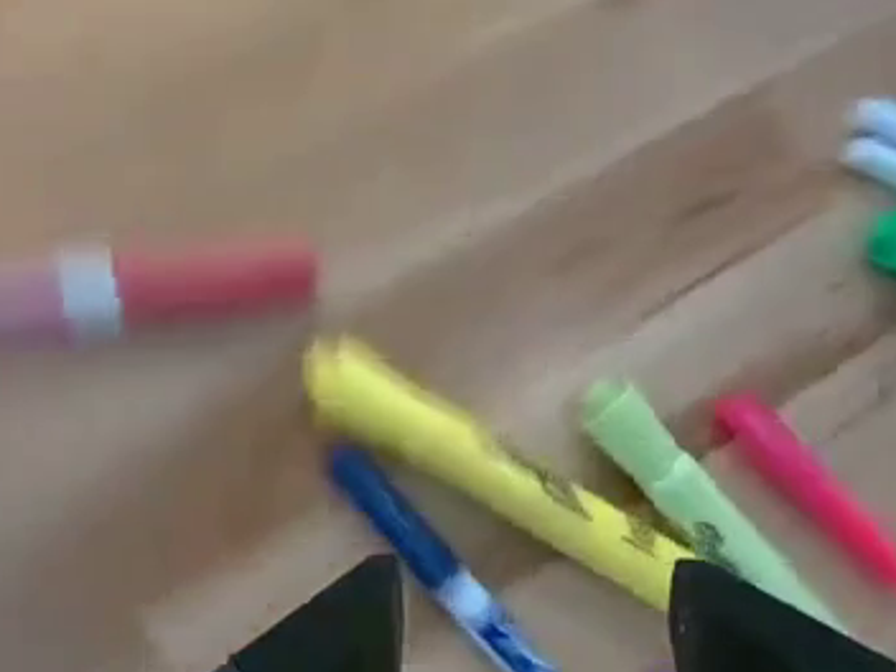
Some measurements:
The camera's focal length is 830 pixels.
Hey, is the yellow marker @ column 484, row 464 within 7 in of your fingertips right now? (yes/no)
Yes.
